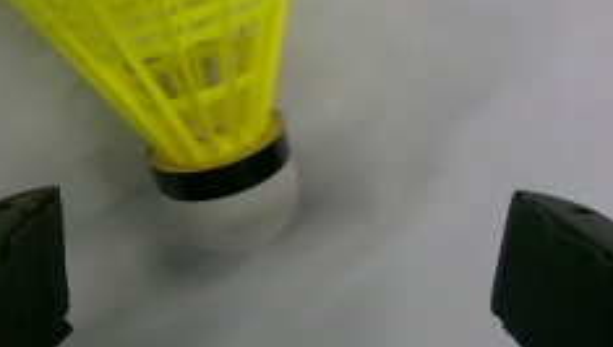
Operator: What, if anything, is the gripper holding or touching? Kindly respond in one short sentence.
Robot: The gripper does not appear to be holding or touching anything.
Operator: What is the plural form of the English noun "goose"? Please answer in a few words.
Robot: Geese
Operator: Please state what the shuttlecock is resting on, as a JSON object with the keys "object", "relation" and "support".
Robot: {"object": "shuttlecock", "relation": "on", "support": "pale grey surface"}
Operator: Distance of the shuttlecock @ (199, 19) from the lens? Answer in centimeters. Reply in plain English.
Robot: From the lens, the shuttlecock @ (199, 19) is about 8.7 centimeters away.
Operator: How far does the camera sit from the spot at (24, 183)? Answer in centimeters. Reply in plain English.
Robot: The distance from the camera to the spot at (24, 183) is 11.2 centimeters.
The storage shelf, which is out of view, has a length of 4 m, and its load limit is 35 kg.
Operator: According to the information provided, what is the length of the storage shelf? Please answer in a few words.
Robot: 4 m
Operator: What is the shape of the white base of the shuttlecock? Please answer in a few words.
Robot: A rounded dome
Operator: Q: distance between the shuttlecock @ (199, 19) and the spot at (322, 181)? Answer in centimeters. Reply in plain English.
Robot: The 3D distance between the shuttlecock @ (199, 19) and the spot at (322, 181) comes to 5.8 centimeters.
